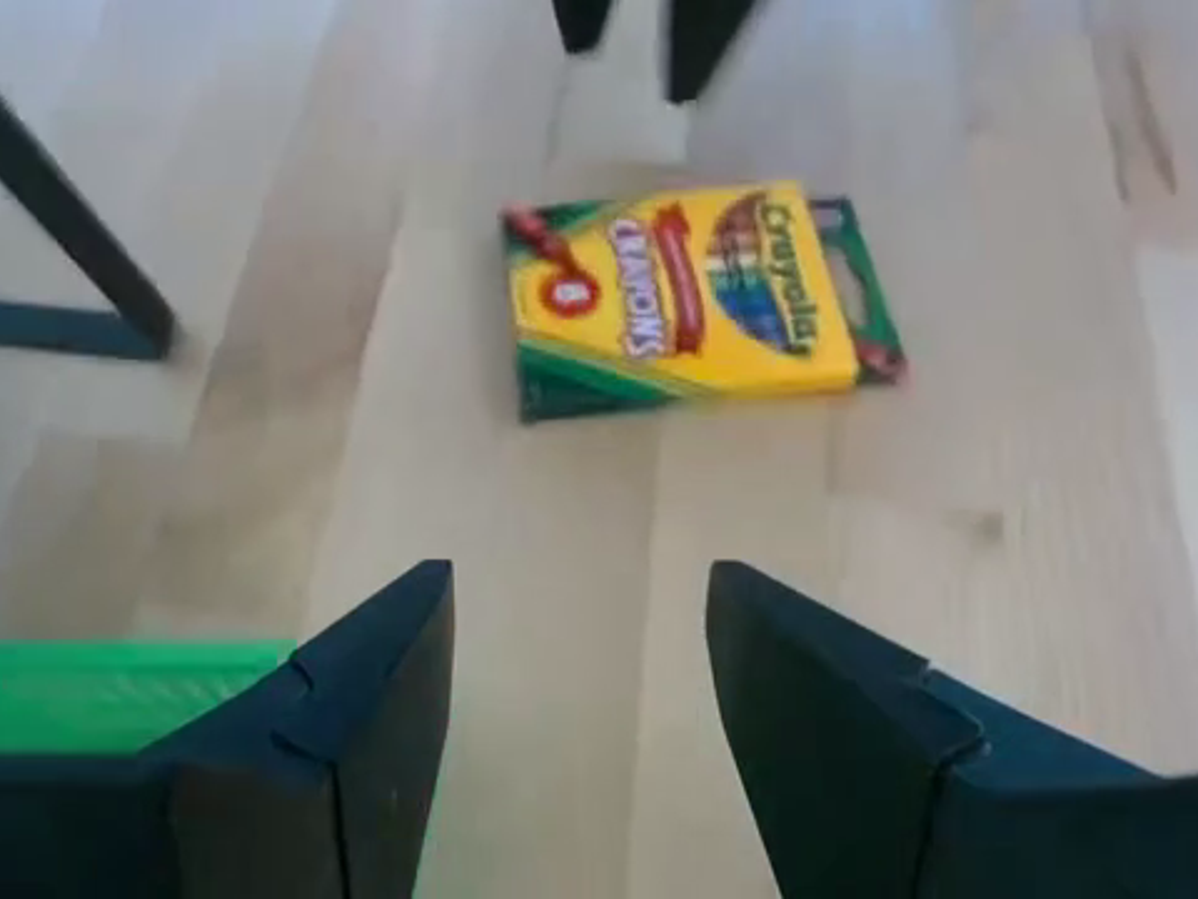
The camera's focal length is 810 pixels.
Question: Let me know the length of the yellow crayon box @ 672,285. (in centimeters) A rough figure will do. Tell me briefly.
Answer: The real-world length of the yellow crayon box @ 672,285 comes to approximately 11 cm.

